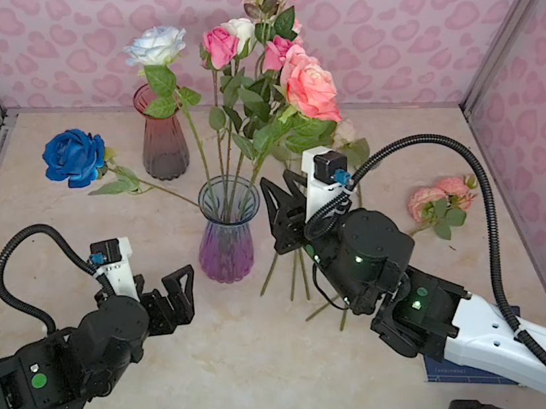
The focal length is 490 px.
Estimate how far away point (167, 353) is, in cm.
86.0
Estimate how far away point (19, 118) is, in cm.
123.4
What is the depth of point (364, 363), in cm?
84.5
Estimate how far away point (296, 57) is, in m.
0.661
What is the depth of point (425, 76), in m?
1.202
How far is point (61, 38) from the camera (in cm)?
110.8
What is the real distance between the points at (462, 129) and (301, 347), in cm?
70.0
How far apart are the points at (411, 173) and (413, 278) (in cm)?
60.2
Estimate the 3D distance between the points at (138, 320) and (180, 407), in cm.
34.6
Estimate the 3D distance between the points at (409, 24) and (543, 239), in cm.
52.6
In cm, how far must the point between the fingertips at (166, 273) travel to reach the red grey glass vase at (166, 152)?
34.1
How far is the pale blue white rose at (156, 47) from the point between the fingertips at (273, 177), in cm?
24.3
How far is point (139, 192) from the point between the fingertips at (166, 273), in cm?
14.9
